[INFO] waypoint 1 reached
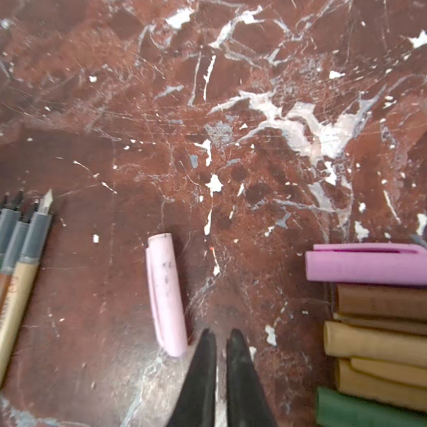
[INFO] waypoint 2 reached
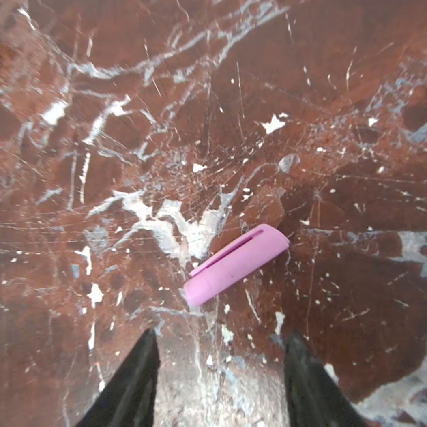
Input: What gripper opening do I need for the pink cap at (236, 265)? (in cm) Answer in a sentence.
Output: The pink cap at (236, 265) has a width of 1.8 cm.
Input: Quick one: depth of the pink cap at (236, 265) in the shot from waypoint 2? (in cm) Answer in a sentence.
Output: Looking through the camera, the pink cap at (236, 265) in the shot from waypoint 2 is about 14.0 cm away.
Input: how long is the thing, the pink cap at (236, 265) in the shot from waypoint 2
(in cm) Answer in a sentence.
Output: In real life, the pink cap at (236, 265) in the shot from waypoint 2 is about 5.8 cm long.
